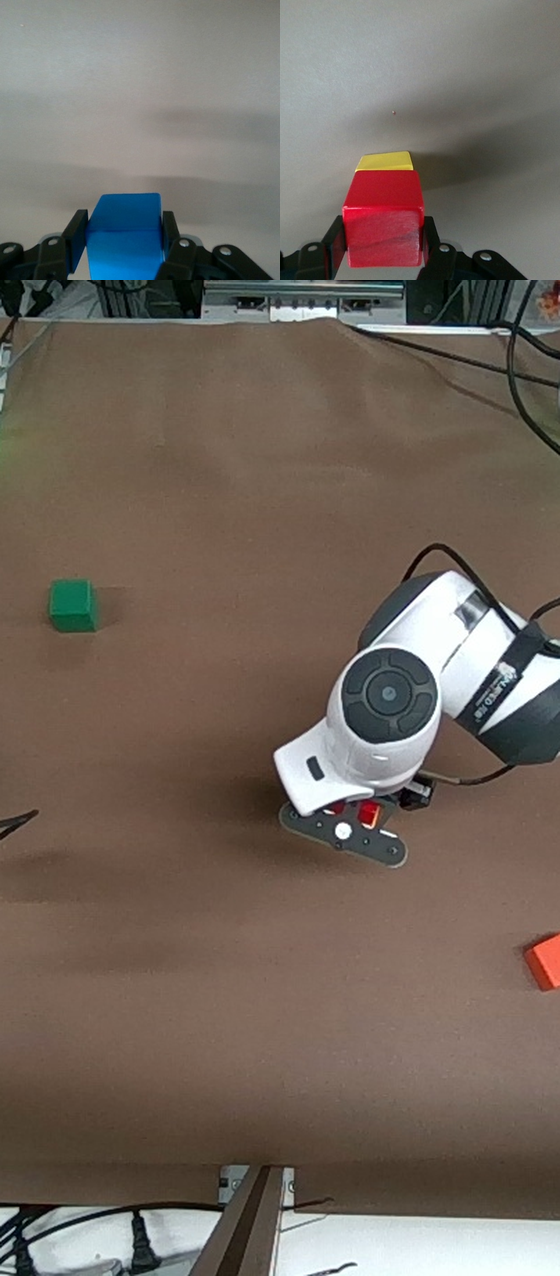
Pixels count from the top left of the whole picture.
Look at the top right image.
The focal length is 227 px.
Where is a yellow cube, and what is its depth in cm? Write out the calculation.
Position in the image: (383, 161)
Opposite edges: (359, 162), (411, 160)
Size in pixels = √((411 - 359)² + (162 - 160)²) = 52 px
Physical size ≈ 5.1 cm
Depth = focal length · physical size / size in pixels = 227 · 5.1 / 52 = 22.3 cm
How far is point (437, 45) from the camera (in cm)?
21.8
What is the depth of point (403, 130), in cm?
23.6
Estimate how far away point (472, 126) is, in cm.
23.7
